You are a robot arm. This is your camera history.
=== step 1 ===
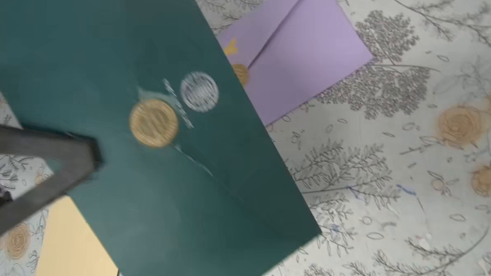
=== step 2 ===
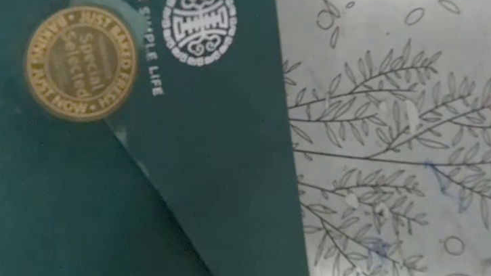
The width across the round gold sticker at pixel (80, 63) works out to 1.0 inches.
